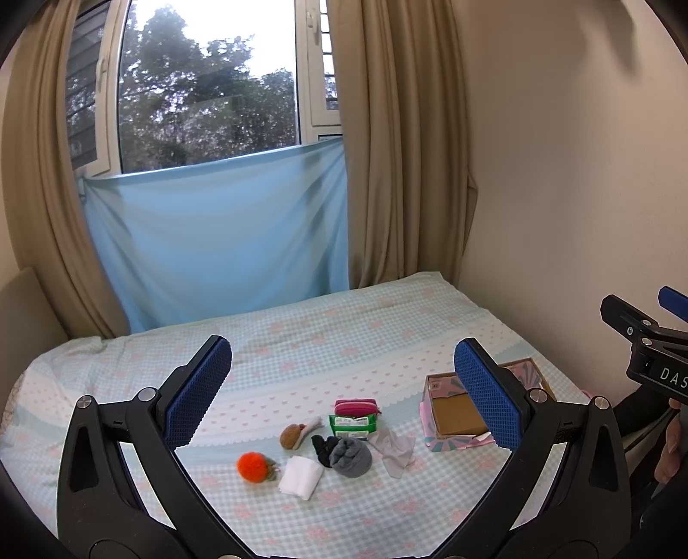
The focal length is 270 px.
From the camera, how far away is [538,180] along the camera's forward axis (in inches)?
28.36

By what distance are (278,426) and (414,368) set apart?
43.8cm

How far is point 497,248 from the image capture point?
98.3 cm

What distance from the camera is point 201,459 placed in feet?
1.525

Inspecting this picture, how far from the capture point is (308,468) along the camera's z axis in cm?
47.3

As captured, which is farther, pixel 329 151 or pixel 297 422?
pixel 329 151

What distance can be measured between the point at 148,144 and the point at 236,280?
2.537 ft

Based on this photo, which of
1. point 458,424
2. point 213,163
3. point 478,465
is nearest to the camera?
point 478,465

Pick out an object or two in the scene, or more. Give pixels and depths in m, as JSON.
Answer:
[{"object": "grey rolled sock", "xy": [351, 457], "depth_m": 0.460}, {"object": "blue cloth", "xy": [224, 241], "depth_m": 1.061}, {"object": "pale crumpled cloth", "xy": [394, 448], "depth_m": 0.522}, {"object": "empty pink cardboard box", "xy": [430, 434], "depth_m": 0.496}, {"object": "orange pom-pom", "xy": [255, 468], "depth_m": 0.432}, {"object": "brown plush", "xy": [293, 435], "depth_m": 0.529}]

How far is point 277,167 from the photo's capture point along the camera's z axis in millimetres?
1028

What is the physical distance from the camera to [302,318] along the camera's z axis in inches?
37.51

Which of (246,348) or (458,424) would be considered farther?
(246,348)

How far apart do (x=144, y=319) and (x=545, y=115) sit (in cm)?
190.3

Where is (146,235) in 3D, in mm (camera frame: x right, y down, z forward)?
(-856, -137, 921)

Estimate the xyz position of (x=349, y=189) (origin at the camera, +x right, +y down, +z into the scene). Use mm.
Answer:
(26, -300, 998)

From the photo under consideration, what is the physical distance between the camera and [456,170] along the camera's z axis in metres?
1.058

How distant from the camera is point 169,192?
908 millimetres

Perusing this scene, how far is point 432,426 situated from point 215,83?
142.6cm
